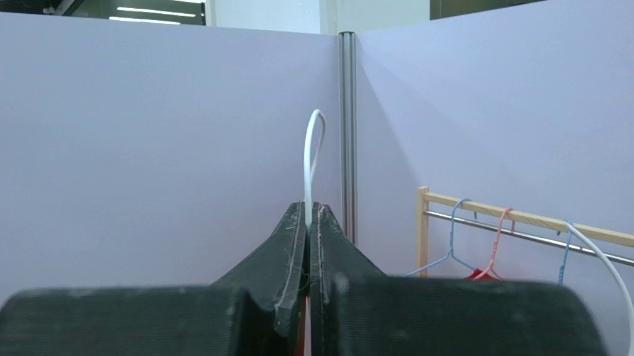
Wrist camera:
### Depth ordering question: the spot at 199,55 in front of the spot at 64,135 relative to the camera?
No

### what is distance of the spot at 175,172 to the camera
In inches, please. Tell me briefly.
32.7 inches.

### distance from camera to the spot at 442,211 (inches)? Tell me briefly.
31.5 inches from the camera.

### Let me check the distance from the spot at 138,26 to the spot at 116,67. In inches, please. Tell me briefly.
They're about 3.6 inches apart.

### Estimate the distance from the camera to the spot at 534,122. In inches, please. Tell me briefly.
Somewhere near 29.4 inches.

